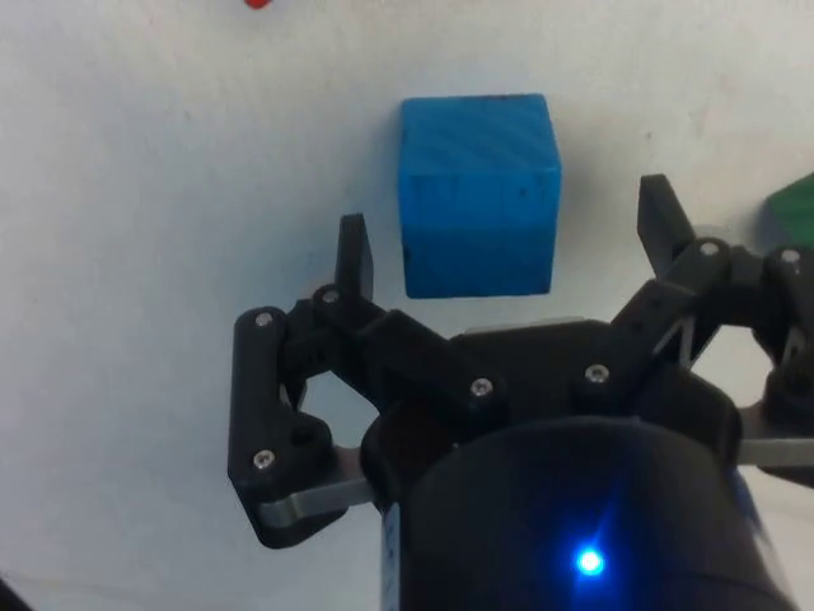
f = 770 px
The estimated width of the blue cube is 5 cm.
